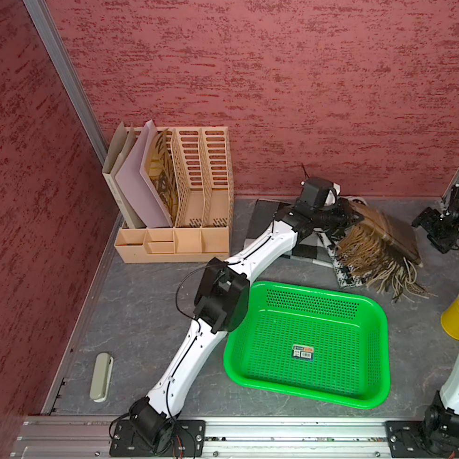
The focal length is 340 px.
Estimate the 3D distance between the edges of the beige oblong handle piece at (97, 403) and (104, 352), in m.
0.110
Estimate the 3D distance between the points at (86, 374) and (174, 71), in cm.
81.0
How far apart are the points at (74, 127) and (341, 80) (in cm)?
76.3
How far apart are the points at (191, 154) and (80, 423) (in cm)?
79.1
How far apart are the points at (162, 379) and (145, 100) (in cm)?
74.0
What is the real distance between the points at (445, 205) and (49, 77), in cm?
129.9
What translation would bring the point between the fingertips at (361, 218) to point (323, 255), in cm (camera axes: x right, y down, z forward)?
-9.0, 11.1, 10.9
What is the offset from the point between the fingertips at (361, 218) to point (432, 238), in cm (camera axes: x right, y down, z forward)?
19.9, 5.5, 0.4
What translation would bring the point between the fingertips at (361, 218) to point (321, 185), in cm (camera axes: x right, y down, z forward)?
-13.3, -7.2, -15.6
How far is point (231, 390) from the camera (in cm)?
82.3
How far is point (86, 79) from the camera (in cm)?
92.9
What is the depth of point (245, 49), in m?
0.860
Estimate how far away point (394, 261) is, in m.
0.958
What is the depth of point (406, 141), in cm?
108.5
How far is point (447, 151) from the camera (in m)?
1.121
